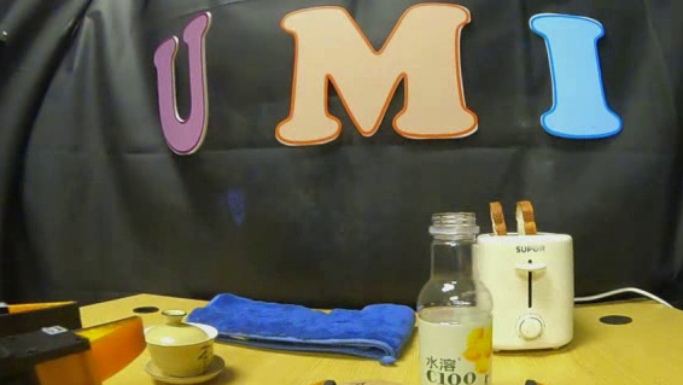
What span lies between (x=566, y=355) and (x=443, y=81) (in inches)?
22.80

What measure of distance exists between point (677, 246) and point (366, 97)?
71.8 centimetres

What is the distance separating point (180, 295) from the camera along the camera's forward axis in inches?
32.37

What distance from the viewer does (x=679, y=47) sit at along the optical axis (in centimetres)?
55.6

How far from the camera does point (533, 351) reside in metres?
0.430

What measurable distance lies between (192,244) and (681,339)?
93.6 cm

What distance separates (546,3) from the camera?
2.190ft

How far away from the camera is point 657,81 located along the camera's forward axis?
0.576 m

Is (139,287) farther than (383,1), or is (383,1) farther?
(139,287)

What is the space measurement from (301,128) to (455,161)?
1.005 ft

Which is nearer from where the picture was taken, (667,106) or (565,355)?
(565,355)

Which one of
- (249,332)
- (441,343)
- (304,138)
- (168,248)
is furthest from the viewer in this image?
(168,248)

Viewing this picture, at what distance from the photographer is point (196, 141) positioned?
31.45 inches

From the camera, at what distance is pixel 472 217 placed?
0.307m

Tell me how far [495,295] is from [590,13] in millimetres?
723

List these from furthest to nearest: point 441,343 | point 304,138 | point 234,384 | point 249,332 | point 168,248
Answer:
point 168,248
point 304,138
point 249,332
point 234,384
point 441,343

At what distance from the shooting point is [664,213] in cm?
56.1

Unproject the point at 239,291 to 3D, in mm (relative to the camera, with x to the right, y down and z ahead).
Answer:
(-233, 237, 809)

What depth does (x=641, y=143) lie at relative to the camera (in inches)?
22.95

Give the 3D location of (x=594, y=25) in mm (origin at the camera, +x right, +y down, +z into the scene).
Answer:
(508, -430, 632)

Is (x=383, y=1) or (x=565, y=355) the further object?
(x=383, y=1)

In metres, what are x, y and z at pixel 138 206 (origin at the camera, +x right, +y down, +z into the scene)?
(-0.483, 0.027, 0.821)

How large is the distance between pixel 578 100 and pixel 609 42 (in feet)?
0.632
